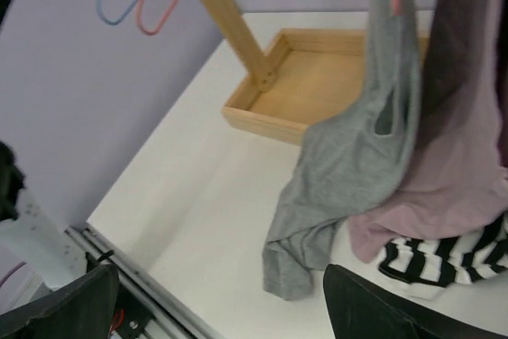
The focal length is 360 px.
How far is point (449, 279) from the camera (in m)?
0.436
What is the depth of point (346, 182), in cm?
55.3
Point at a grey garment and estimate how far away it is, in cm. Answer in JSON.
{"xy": [355, 153], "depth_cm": 54.2}
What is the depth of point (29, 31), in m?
0.710
